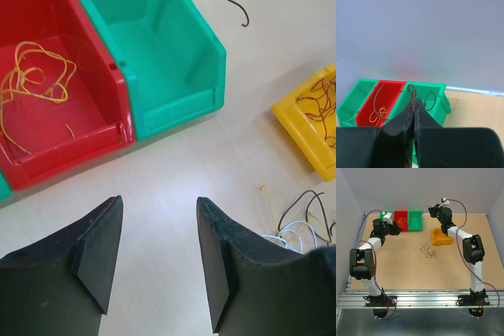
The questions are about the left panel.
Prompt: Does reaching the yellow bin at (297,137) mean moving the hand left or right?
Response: right

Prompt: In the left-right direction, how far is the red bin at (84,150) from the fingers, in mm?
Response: left by 73mm

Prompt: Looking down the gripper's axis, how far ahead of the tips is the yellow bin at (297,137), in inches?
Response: ~7in

